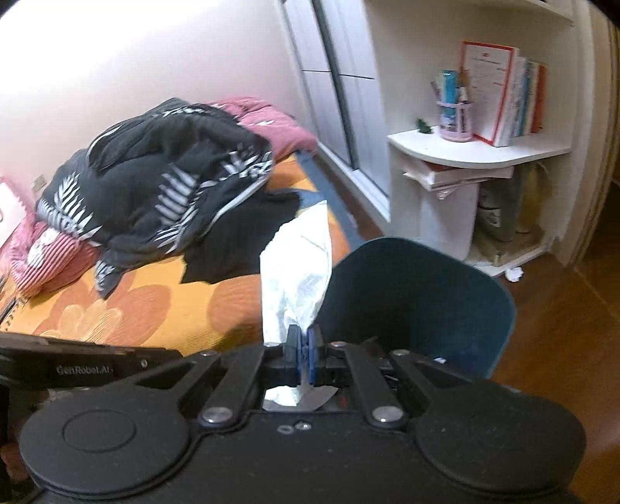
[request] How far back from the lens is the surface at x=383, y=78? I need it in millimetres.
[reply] 619 millimetres
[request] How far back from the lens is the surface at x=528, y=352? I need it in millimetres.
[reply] 593 millimetres
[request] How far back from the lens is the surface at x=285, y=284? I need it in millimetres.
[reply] 147 millimetres
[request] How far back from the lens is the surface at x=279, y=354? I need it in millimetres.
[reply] 102 millimetres
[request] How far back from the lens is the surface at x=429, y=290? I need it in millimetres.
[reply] 391 millimetres
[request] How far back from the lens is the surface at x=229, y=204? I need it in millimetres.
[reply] 550 millimetres
